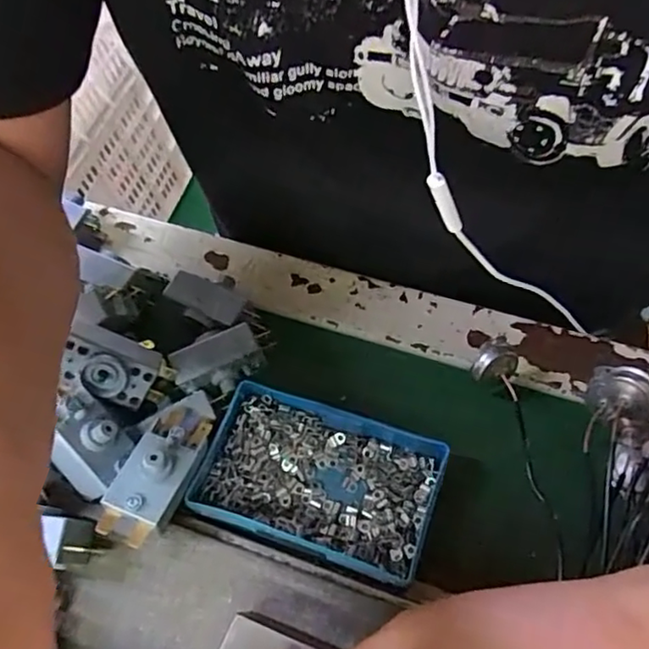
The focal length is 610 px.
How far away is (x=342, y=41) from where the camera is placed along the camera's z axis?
0.252m

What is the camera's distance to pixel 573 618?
0.158 metres

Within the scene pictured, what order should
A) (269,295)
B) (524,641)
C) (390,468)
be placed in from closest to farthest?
(524,641)
(390,468)
(269,295)

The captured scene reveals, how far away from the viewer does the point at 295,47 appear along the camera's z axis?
0.256m

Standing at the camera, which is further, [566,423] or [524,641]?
[566,423]

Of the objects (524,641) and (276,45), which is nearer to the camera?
(524,641)

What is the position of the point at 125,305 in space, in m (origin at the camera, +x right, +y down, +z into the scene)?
(-0.111, -0.010, 0.348)

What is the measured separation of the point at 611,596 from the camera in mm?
159

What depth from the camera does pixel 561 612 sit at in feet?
0.526

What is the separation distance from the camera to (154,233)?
15.69 inches

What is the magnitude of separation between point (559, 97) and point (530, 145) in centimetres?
2.7

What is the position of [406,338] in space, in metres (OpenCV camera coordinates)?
(0.047, 0.008, 0.344)

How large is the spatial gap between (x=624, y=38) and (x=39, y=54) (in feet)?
0.710

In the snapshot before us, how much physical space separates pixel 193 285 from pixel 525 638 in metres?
0.256

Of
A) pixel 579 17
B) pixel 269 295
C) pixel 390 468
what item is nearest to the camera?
pixel 579 17

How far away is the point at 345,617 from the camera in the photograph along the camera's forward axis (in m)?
0.262

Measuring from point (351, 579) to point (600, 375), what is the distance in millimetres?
159

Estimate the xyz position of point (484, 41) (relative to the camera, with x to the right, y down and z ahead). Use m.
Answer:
(0.057, -0.100, 0.215)

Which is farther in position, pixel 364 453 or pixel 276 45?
pixel 364 453

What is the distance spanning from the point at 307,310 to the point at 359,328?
0.033 m

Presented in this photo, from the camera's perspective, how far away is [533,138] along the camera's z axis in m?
0.246

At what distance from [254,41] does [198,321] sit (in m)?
0.157

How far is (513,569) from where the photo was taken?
0.897 ft
